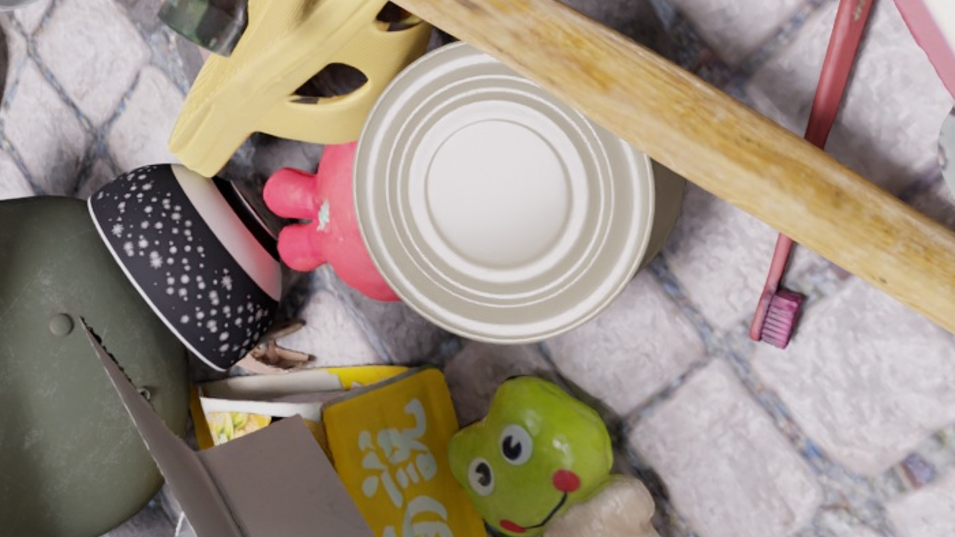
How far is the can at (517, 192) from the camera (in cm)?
52.4
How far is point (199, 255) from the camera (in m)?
0.646
